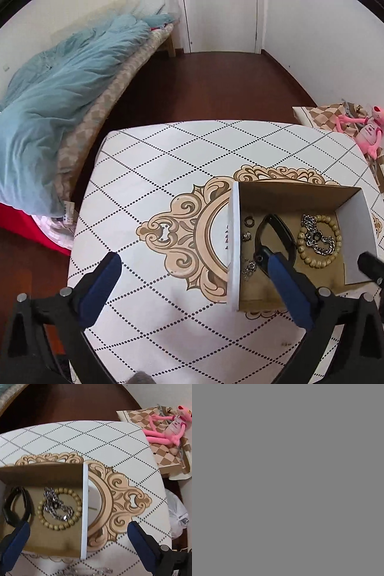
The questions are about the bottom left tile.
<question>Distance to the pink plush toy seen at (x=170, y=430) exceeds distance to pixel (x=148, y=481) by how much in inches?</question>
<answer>12.1 inches.</answer>
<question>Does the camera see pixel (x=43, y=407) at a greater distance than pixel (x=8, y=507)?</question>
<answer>Yes.</answer>
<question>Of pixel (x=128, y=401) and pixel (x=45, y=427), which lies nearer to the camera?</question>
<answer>Pixel (x=45, y=427).</answer>
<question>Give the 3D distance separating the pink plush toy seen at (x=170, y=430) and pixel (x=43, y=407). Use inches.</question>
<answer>49.3 inches.</answer>
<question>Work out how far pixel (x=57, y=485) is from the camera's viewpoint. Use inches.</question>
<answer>8.2 inches.</answer>
